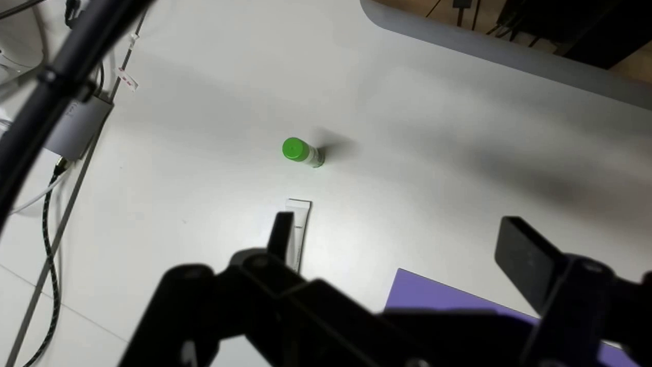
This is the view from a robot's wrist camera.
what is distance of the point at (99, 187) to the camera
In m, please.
~0.592m

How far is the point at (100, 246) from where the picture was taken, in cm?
~58.7cm

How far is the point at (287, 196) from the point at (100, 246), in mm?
~313mm

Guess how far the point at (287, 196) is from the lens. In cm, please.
~52.4cm

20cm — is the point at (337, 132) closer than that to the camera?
no

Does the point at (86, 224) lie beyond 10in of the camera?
yes

